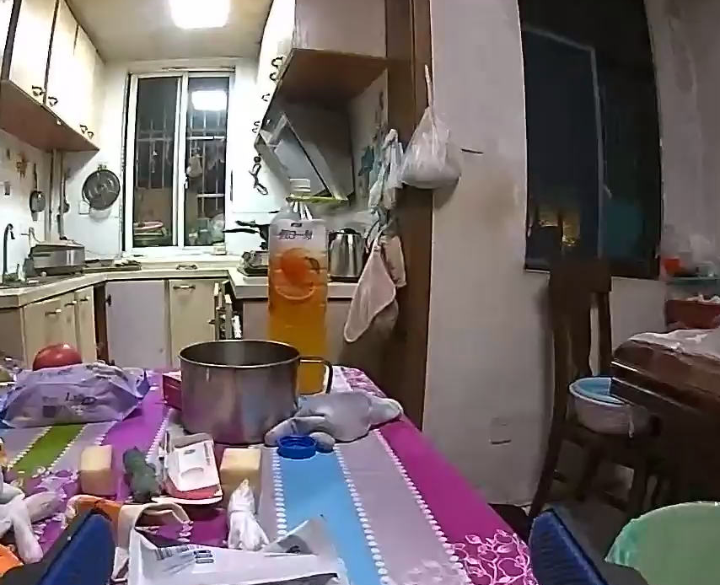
From where this photo was taken, how far away is the spot at (36, 233)? Give it in m.
Answer:
3.00 metres.
i need the depth for the spot at (296, 152)
Give it in m.
Answer:
2.78 metres.
Please tell me the depth of the spot at (97, 346) as seen from the camera. Give it in m.
Answer:
2.76 metres.
Find the depth of the spot at (202, 144). Give it in m.
Answer:
3.67 metres.
